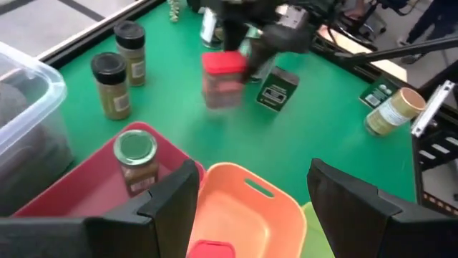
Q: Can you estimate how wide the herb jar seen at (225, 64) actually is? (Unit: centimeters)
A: Around 5.7 cm
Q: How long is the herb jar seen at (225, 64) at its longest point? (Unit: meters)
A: Around 0.088 m
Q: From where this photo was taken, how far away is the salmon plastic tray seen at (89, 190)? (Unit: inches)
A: Around 12.2 in
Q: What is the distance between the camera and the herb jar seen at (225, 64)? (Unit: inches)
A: Around 13.4 in
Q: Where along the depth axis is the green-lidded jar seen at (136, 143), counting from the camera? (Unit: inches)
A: Around 10.0 in
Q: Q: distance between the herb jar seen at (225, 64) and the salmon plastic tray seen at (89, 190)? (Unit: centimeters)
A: Around 25.7 cm
